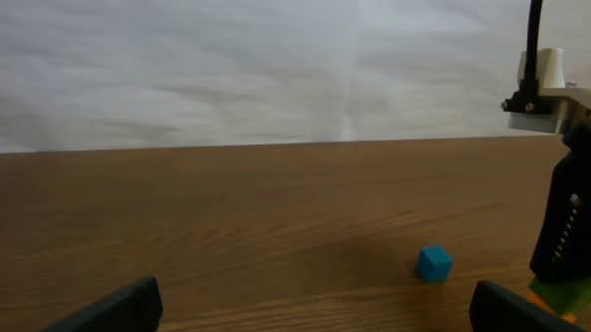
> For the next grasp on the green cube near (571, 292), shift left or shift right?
Right.
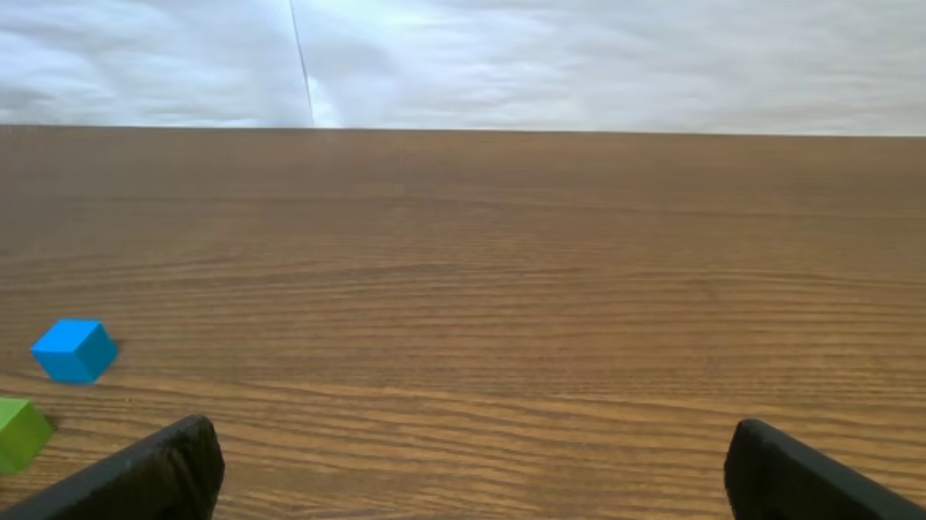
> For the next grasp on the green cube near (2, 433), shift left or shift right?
Left.
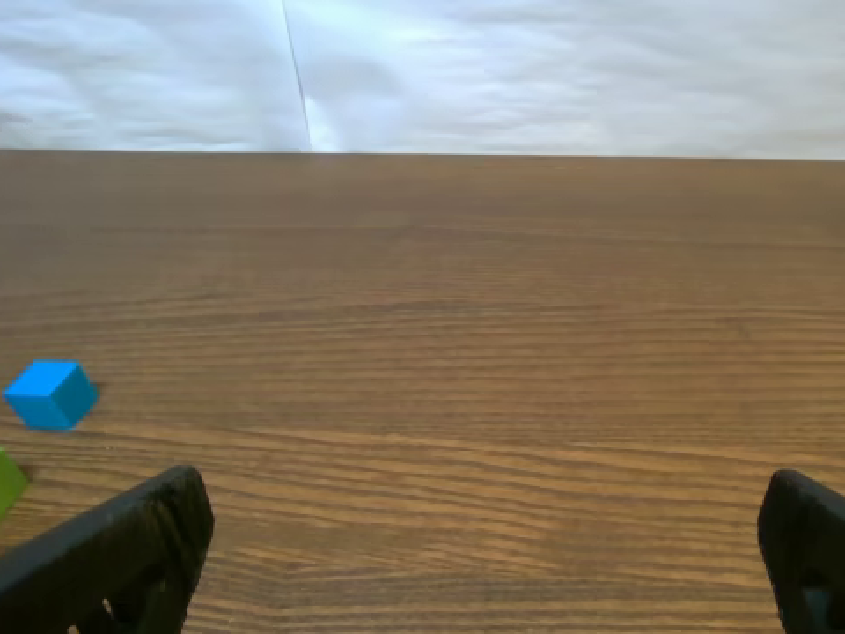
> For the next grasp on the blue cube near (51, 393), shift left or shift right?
Left.
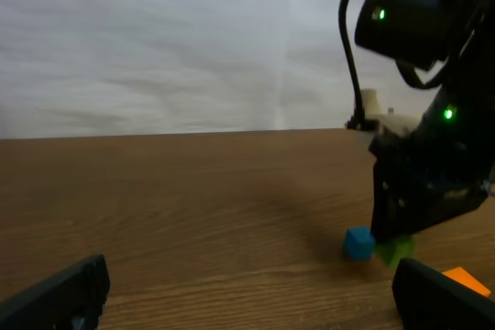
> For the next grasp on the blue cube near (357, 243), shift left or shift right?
Right.
